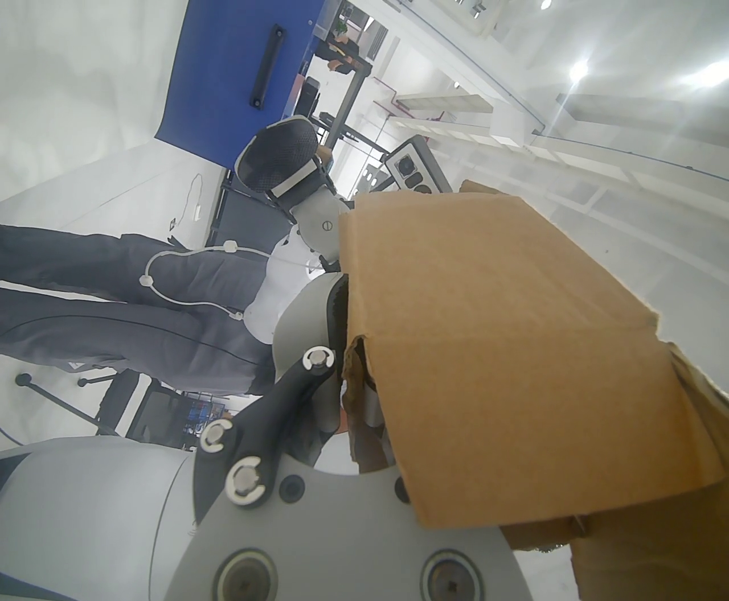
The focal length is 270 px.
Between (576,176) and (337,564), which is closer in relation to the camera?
(337,564)

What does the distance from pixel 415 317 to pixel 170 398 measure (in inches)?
111.45

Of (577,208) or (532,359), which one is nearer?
(532,359)

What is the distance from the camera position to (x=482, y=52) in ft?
13.827

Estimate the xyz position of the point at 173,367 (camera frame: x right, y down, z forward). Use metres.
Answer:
(-0.505, 0.189, 0.743)

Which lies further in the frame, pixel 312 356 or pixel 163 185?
pixel 163 185

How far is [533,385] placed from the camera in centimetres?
6.5

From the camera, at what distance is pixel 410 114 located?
6918 millimetres

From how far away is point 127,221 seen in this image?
5.828ft

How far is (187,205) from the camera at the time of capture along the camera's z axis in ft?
9.696

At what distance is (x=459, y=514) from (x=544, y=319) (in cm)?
5.5

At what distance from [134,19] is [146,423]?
2504mm

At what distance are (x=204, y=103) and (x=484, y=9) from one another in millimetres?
6003

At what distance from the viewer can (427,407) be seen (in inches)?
2.44

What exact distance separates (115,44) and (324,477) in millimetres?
453

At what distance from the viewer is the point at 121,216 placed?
1.667m

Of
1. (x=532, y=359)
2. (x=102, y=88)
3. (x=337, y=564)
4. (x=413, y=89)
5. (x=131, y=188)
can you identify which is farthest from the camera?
(x=413, y=89)

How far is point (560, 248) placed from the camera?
3.94 inches

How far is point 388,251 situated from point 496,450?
70mm

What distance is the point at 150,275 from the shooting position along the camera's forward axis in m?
0.788

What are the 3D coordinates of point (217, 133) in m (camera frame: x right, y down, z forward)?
(-0.262, -0.319, 0.505)

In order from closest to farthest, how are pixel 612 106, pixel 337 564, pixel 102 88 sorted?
pixel 337 564
pixel 102 88
pixel 612 106

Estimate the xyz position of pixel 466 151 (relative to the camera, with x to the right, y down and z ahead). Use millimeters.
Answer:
(2697, -3579, 6408)
